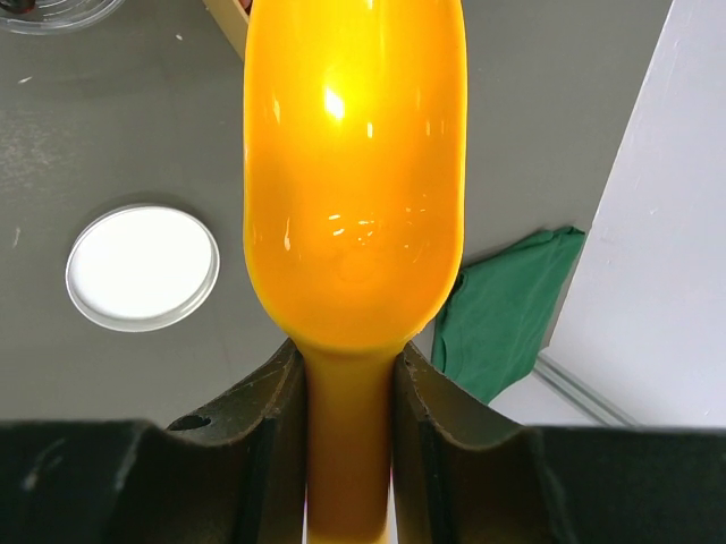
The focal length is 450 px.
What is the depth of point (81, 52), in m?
0.204
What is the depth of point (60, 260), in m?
0.242
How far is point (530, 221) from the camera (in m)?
0.516
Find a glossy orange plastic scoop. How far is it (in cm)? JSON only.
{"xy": [356, 82], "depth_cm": 9.6}
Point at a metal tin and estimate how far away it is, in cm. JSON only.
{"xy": [109, 322], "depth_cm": 27.2}
